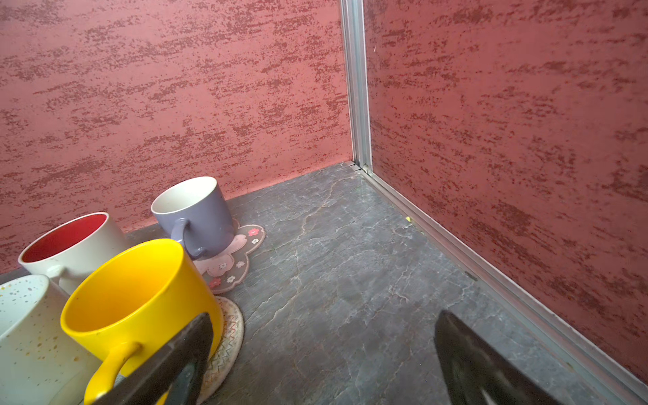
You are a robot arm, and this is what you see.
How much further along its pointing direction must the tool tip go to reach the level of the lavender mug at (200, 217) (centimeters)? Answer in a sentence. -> The lavender mug at (200, 217) lies ahead of the gripper tips, along the gripper axis, by 19.2cm.
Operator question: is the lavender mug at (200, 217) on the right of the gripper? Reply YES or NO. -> NO
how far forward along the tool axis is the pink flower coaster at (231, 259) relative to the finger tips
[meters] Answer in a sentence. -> Moving straight along its axis, the tool tip reaches the level of the pink flower coaster at (231, 259) after 0.191m.
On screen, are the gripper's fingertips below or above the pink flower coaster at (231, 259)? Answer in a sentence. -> In the picture, the gripper's fingertips are below the pink flower coaster at (231, 259).
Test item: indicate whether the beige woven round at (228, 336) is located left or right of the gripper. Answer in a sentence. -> From the hand's current position, the beige woven round at (228, 336) is to the left.
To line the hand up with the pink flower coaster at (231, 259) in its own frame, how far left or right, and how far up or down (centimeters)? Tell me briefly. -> Move 12.2cm left and 13.2cm down.
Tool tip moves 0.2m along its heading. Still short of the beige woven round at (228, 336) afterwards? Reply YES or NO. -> NO
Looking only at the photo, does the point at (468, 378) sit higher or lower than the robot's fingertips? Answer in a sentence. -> The point at (468, 378) is lower in the photo.
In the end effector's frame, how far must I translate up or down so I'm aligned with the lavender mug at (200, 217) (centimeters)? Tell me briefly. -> Shift 6.7cm down.
